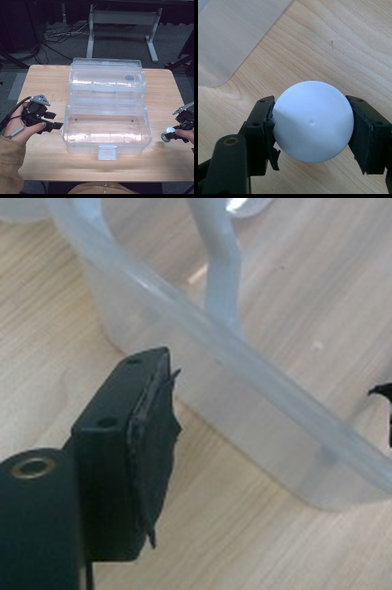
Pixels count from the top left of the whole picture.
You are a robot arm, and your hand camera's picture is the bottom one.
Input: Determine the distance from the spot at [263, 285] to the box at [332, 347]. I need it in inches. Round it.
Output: About 2 in.
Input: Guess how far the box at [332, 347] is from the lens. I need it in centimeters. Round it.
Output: 26 cm from the camera.
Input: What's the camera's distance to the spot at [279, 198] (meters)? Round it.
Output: Roughly 0.29 m from the viewpoint.
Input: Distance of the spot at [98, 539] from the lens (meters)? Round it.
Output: 0.08 m or so.
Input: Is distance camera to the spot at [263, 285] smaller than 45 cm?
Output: Yes.
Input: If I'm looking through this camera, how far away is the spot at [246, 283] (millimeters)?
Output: Looks like 266 mm.
